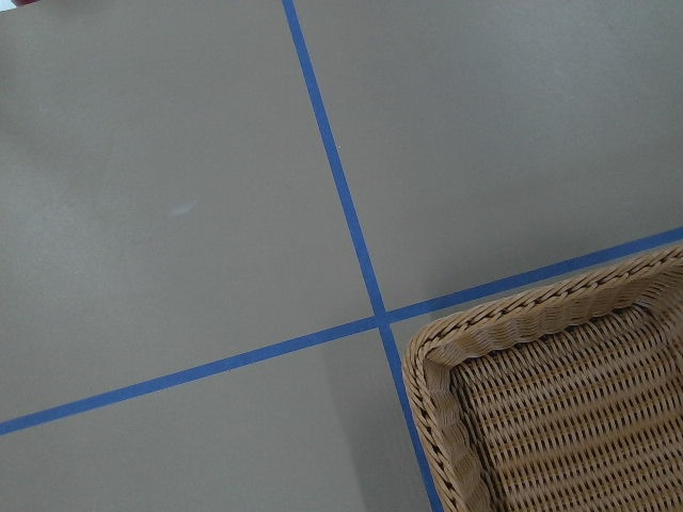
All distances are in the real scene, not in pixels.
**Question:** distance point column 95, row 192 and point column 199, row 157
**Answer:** about 10.0 centimetres

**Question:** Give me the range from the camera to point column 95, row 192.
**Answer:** about 45.5 centimetres

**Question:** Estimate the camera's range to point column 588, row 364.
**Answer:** about 37.9 centimetres

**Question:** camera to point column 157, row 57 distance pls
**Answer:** about 48.0 centimetres

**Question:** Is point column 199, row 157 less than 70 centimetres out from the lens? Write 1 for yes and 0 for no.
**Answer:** 1

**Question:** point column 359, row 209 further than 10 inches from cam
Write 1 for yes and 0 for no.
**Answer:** 1

